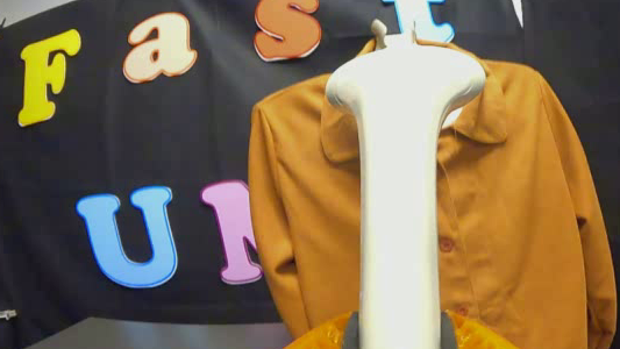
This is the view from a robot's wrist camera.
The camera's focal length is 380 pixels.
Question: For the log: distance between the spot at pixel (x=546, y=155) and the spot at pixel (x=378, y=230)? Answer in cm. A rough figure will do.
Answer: Around 39 centimetres

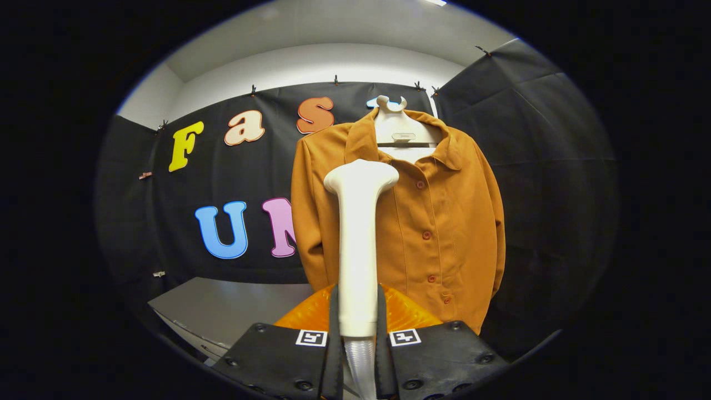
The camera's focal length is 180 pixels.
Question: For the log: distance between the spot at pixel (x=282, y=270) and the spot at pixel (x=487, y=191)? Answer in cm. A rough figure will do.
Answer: Around 88 centimetres

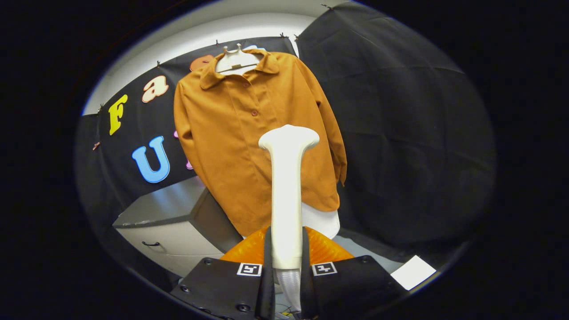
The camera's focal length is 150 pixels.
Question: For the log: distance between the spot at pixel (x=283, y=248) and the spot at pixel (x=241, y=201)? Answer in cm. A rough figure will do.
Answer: Around 31 centimetres

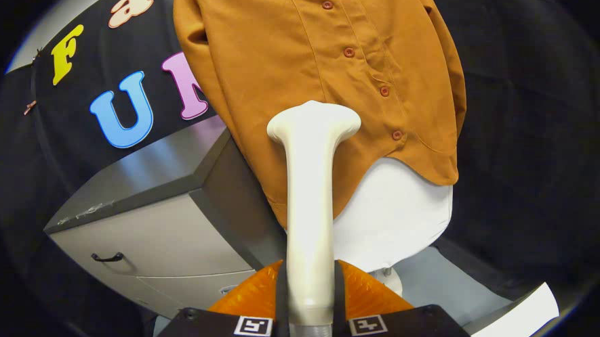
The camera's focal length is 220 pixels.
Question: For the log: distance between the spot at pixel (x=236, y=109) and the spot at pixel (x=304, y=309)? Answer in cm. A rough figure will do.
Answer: Around 27 centimetres

